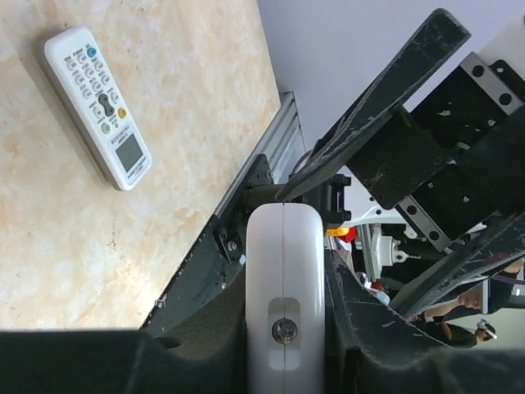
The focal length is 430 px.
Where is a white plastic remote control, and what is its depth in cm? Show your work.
Position in the image: (90, 89)
Edges: (62, 32), (136, 183)
Size in the image = √((136 - 62)² + (183 - 32)²) = 168 px
Physical size ≈ 13.0 cm
Distance = focal length × physical size / size in the image = 430 × 13.0 / 168 = 33.3 cm
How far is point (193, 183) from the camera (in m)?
0.516
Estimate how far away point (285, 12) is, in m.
0.757
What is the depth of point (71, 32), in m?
0.317
